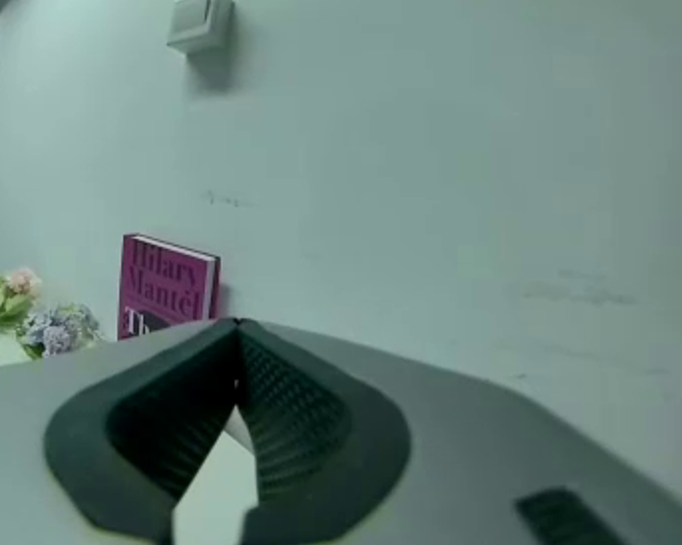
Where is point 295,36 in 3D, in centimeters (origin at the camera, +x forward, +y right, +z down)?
(29.2, -3.8, -28.5)

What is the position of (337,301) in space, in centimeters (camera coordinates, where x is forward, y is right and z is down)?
(34.5, -0.4, 3.2)

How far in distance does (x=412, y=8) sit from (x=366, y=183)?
205mm

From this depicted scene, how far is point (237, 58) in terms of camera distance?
31.4cm

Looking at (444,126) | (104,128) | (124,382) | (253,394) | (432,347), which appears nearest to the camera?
(124,382)

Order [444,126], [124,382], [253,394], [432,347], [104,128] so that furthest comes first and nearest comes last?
[104,128], [432,347], [444,126], [253,394], [124,382]

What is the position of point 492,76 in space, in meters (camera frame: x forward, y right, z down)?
(0.261, 0.165, -0.177)

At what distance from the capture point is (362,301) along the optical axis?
1.107 ft

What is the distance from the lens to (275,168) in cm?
33.3

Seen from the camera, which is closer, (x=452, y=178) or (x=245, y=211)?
(x=452, y=178)

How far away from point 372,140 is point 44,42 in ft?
3.683

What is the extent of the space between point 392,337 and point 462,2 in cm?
36.0

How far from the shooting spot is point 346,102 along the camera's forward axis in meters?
0.298

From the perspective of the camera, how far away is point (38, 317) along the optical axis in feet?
1.120

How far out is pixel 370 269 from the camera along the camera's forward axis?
329 millimetres

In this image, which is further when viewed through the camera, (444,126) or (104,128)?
(104,128)

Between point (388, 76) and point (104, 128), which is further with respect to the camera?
point (104, 128)

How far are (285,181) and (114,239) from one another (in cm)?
35.4

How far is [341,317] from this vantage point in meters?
0.346

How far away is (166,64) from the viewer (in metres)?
0.342

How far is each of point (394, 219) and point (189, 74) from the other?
360 mm

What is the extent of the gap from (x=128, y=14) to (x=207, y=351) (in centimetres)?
69.5

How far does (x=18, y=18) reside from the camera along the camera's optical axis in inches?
19.48
